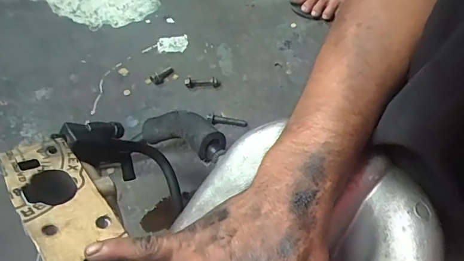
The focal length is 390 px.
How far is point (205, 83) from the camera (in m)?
0.628
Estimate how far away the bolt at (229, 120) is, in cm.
60.1
